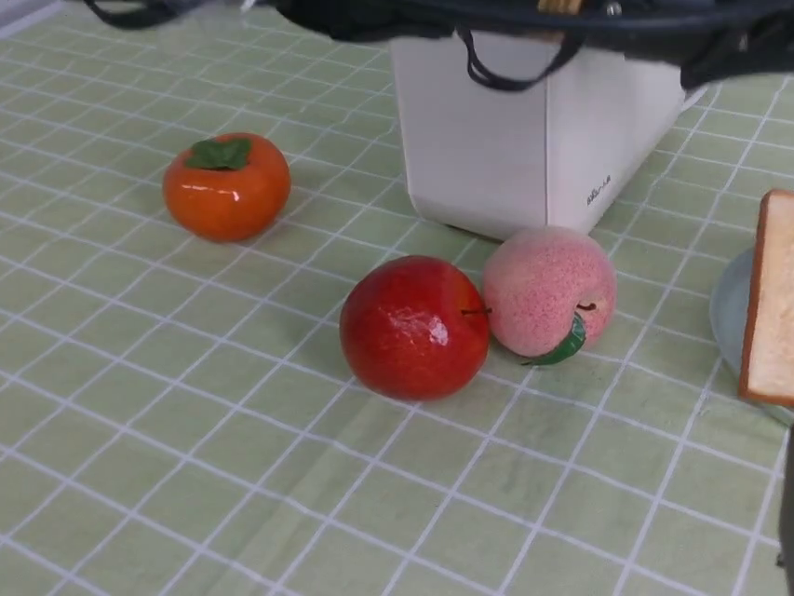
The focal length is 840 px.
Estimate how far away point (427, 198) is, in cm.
57.5
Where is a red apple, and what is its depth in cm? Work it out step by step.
Pixel: (413, 324)
Opposite edges: (340, 328), (489, 328)
Span in the image = 489 - 340 = 149 px
True span: about 8.1 cm
Distance from the camera = focal length * true span / span in the image = 840 * 8.1 / 149 = 45.7 cm
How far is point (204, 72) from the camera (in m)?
0.864
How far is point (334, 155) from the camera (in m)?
0.713
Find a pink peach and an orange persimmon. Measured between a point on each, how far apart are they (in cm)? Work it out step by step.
Pink peach: at (550, 282), depth: about 45.8 cm
Orange persimmon: at (227, 178), depth: about 58.5 cm
Gap in the image plane: about 22.9 cm
Depth gap = 58.5 - 45.8 = 12.7 cm
Straight-line distance = sqrt(gap in the image plane^2 + depth gap^2) = sqrt(22.9^2 + 12.7^2) = 26.2 cm
